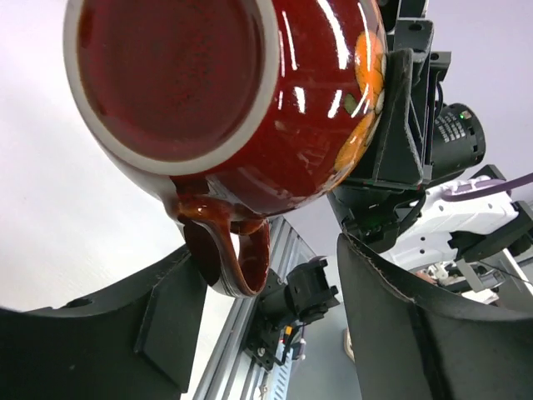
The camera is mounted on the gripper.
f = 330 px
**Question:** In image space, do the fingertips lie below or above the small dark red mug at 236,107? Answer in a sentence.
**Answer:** The fingertips appear below the small dark red mug at 236,107 in the 2D image.

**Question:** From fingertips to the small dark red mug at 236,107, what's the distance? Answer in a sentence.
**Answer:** From the fingertips, the distance to the small dark red mug at 236,107 comes to 8.5 cm.

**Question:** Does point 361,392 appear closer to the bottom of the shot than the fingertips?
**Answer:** Yes.

